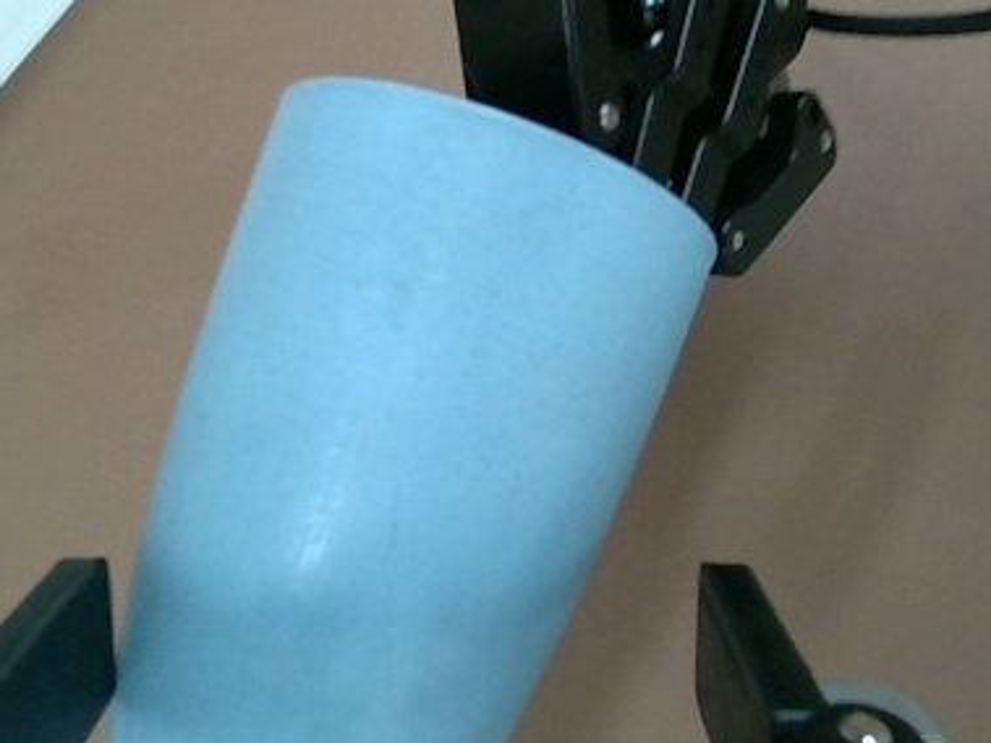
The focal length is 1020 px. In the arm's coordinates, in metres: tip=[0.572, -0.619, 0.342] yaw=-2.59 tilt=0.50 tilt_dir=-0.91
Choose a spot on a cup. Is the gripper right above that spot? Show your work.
Cup: pixel (411, 466)
Spot straight below the gripper: (404, 624)
Gap right in the picture ~ 0.006 m
Gap up in the picture ~ 0.019 m
Picture right, in the arm's axes = (cos(yaw), sin(yaw)) = (cos(-2.59), sin(-2.59)) = (-0.852, -0.524)
Picture up, in the arm's axes = (-sin(yaw), cos(yaw)) = (0.524, -0.852)
Move = gap right * picture right + gap up * picture up = 0.006 * (-0.852, -0.524) + 0.019 * (0.524, -0.852) = (0.005, -0.019) m
Target = tip + move = (0.572, -0.619) + (0.005, -0.019) = (0.577, -0.638) m
Distance to move = sqrt(0.005**2 + (-0.019)**2) = 0.01965 m
Lined up (within 0.02 m)? 0.01965 < 0.02, so yes
